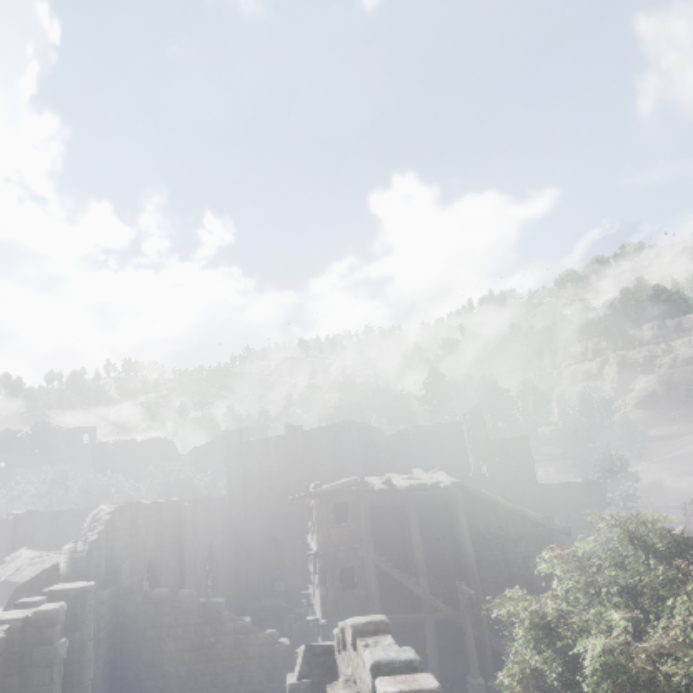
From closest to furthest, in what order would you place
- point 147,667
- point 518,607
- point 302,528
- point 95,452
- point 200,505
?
1. point 518,607
2. point 147,667
3. point 200,505
4. point 302,528
5. point 95,452

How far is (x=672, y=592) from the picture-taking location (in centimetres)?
1166

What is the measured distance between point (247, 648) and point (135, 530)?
7737mm

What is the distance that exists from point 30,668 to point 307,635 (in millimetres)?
21365

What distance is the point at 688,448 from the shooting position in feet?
272

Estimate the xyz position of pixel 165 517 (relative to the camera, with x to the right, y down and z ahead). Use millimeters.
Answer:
(-10158, 9682, 28959)

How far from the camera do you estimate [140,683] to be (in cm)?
2189

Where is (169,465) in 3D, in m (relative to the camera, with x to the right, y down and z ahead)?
(-19.05, 13.04, 55.20)

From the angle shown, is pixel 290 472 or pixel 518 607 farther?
pixel 290 472

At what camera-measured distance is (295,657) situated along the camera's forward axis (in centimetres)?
2290

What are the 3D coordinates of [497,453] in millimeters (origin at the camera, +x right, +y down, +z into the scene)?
(13997, 10605, 53127)

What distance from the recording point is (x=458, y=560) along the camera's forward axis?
27.3 meters

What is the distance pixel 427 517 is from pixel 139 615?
14.2 meters

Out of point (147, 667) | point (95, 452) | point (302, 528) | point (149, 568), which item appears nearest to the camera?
point (147, 667)

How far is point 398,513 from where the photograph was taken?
27.6 metres

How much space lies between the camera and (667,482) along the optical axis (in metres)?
75.2

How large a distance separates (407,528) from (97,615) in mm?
14562

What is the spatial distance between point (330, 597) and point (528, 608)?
47.5 feet

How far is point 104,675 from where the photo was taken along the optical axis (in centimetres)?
2073

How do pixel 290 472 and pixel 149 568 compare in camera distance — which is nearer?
pixel 149 568

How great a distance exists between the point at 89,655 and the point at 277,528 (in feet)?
74.3

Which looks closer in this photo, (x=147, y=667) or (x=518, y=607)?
(x=518, y=607)

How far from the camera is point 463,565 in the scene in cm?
2719
